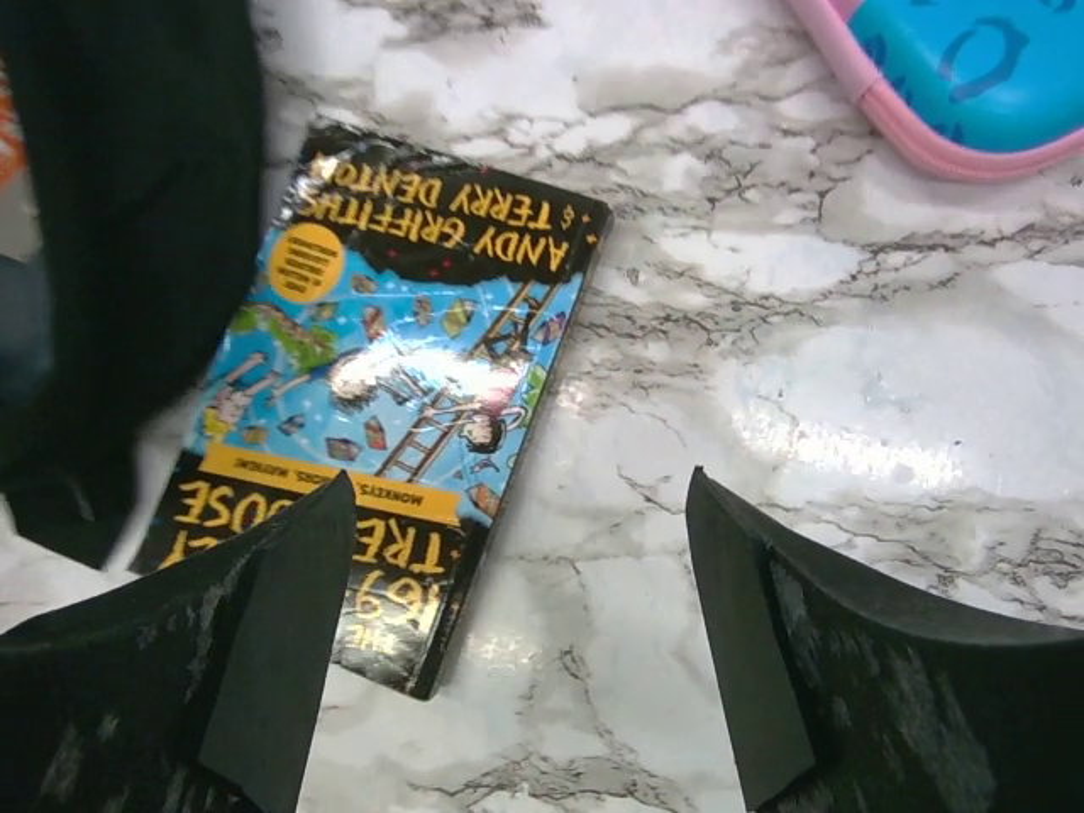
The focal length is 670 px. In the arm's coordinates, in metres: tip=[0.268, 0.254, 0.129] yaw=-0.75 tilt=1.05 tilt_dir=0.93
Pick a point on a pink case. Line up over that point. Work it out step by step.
Pink case: pixel (954, 161)
Where the gripper would land: (583, 507)
Gap right in the image ≈ 0.133 m
Gap up in the image ≈ 0.113 m
Image right, in the arm's axes = (cos(yaw), sin(yaw)) = (cos(-0.75), sin(-0.75)) = (0.732, -0.682)
Image up, in the arm's axes = (-sin(yaw), cos(yaw)) = (0.682, 0.732)
Move = gap right * image right + gap up * image up = 0.133 * (0.732, -0.682) + 0.113 * (0.682, 0.732) = (0.174, -0.008) m
New position = tip + move = (0.268, 0.254) + (0.174, -0.008) = (0.442, 0.246) m
Distance to move = sqrt(0.174^2 + (-0.008)^2) = 0.174 m
Lined up before the move (within 0.02 m)? 0.174 >= 0.02, so no
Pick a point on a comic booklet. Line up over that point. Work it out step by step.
Comic booklet: pixel (390, 348)
Where the gripper would land: (583, 507)
Gap right in the image ≈ -0.070 m
Gap up in the image ≈ 0.060 m
Image right, in the arm's axes = (cos(yaw), sin(yaw)) = (cos(-0.75), sin(-0.75)) = (0.732, -0.682)
Image up, in the arm's axes = (-sin(yaw), cos(yaw)) = (0.682, 0.732)
Move = gap right * image right + gap up * image up = -0.070 * (0.732, -0.682) + 0.060 * (0.682, 0.732) = (-0.010, 0.092) m
New position = tip + move = (0.268, 0.254) + (-0.010, 0.092) = (0.258, 0.346) m
Distance to move = sqrt((-0.010)^2 + 0.092^2) = 0.093 m
Lined up before the move (within 0.02 m)? 0.093 >= 0.02, so no
